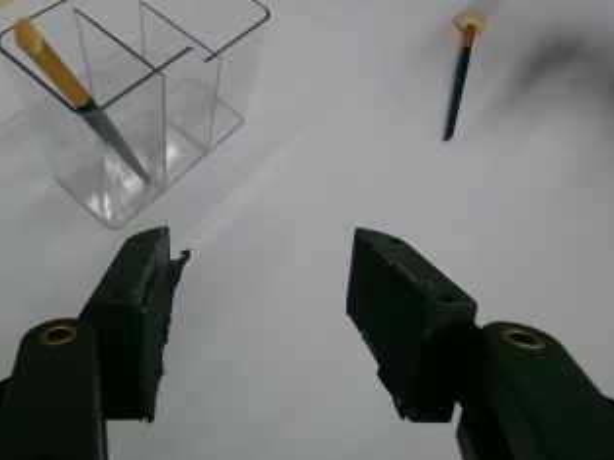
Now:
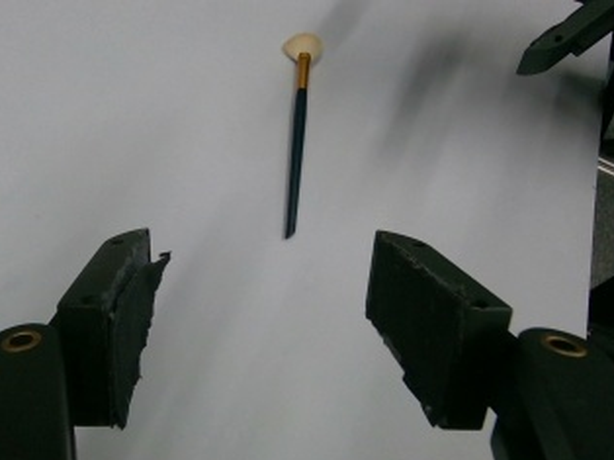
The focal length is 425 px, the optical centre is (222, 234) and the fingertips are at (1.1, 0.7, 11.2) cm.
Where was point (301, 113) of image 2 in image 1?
[465, 63]
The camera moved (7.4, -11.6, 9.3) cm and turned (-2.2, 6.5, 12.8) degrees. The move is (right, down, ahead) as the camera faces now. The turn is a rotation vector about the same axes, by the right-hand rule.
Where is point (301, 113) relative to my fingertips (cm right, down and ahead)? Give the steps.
Match in image 1: (465, 63)
Lens distortion: small
Without the rotation = (465, 63) rotated by (2.2, -6.5, -12.8) degrees = (366, 10)
Parallax in y = 10 - 113 = -103 px
Pixels from centre = 10 - 234 = -224 px
Depth = (focal length · move down - pixels from centre · move ahead) / parallax = (425 · (-11.6) - (-224) · 9.3) / (-103) = (-4930 - (-2083.2)) / (-103) = -2846.8 / (-103) = 27.6 cm
Right of the camera = (x - centre x) · depth / focal length = (301 - 222) · 27.6 / 425 = 5.1 cm
Down from the camera = (y - centre y) · depth / focal length = (113 - 234) · 27.6 / 425 = -7.9 cm
Offset = (right, down, depth) - fingertips = (5.1, -7.9, 27.6) - (1.1, 0.7, 11.2) = (4.0, -8.6, 16.4) cm
Between the fingers? no
